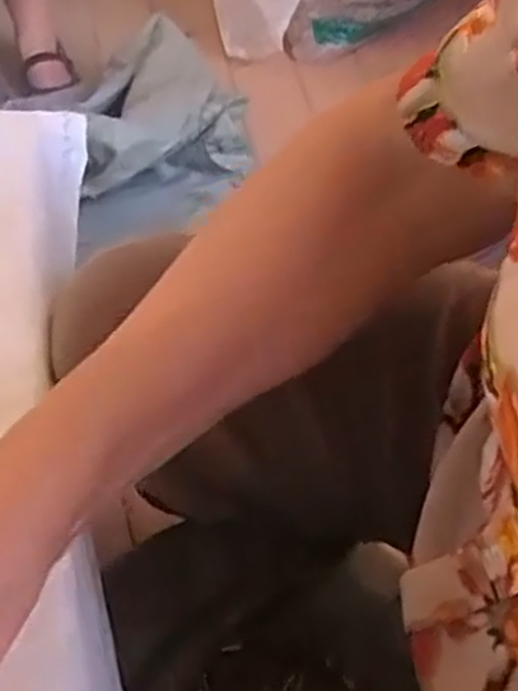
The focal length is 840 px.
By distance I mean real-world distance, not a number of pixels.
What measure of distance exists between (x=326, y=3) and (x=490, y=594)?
4.287 feet

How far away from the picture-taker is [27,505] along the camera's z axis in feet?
0.908

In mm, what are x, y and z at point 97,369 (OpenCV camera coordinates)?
(-60, 9, 314)

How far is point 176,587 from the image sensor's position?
60.3 centimetres

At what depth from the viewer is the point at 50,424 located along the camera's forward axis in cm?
29.4

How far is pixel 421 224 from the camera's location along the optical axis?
34.9cm

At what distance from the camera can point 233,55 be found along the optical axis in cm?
153.6

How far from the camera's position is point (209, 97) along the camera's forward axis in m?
1.166

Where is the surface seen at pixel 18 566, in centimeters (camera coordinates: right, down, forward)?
(-7.8, 7.2, 27.5)

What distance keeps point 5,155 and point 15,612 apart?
35.3cm

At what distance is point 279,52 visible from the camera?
1.462m

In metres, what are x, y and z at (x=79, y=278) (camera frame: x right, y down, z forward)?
(-0.095, -0.036, 0.444)

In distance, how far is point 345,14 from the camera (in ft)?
4.791

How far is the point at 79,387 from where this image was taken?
0.307m
